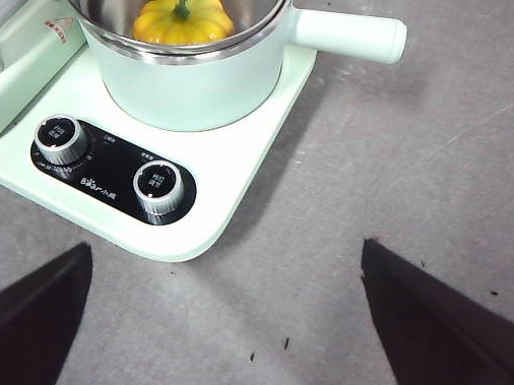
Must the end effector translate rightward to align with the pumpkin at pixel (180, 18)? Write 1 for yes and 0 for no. 0
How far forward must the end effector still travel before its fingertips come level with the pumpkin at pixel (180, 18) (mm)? 256
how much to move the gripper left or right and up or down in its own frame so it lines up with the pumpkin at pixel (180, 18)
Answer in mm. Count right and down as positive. [-35, -37]
